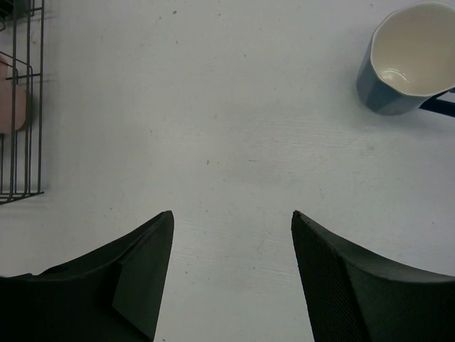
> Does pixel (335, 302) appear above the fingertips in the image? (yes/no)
No.
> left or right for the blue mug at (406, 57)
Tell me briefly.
Going by the photo, right.
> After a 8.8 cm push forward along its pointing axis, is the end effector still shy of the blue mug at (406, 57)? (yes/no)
Yes
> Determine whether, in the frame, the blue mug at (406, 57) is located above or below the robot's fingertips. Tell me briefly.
In the frame, the blue mug at (406, 57) is above the robot's fingertips.
